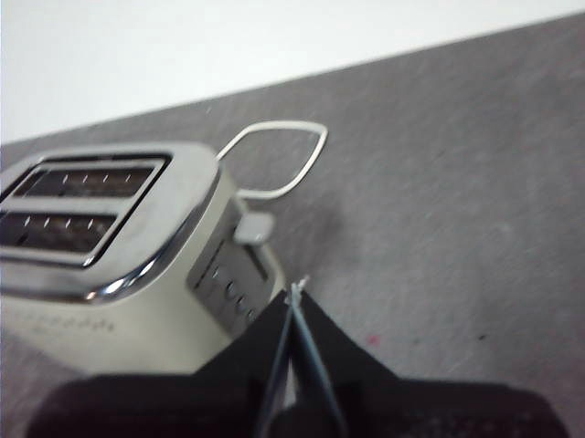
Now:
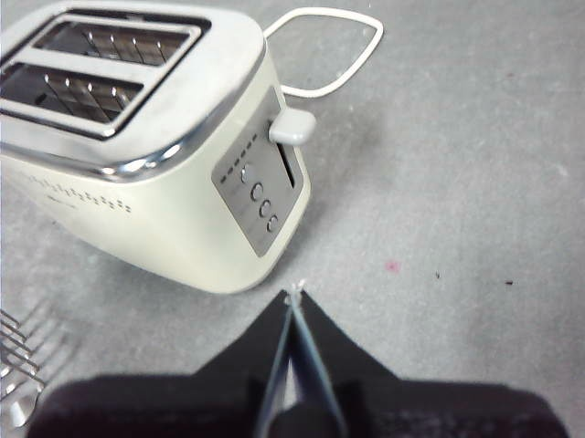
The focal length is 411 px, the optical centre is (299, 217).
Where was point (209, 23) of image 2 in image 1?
[171, 155]
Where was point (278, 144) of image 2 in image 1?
[244, 245]
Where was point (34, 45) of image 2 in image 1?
[15, 194]
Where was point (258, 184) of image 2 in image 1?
[231, 284]
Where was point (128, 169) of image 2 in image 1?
[108, 290]
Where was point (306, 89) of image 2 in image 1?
[268, 190]
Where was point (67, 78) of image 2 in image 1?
[46, 219]
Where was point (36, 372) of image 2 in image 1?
out of view
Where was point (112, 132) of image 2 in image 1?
[91, 260]
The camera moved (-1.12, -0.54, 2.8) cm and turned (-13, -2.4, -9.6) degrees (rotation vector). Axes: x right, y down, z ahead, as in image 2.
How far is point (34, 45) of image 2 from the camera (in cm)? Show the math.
Same point in image 1: (15, 194)
Lens distortion: small
Without the rotation = (15, 194) rotated by (13, 2.4, 9.6) degrees = (42, 52)
Disparity in x = 42 - 34 = 8 px, too small to triangulate
Estimated depth ≈ 31.4 cm
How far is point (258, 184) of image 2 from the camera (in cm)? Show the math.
Same point in image 1: (231, 284)
Lens distortion: small
Without the rotation = (231, 284) rotated by (13, 2.4, 9.6) degrees = (247, 180)
Disparity in x = 247 - 258 = -11 px
Pixels from centre = 247 - 299 = -52 px
Depth = (focal length × move right - pixels from centre × move ahead) / disparity = (411 × (-1.12) - (-52) × 2.8) / (-11) = (-460.32 - (-145.6)) / (-11) = -314.72 / (-11) = 28.6 cm
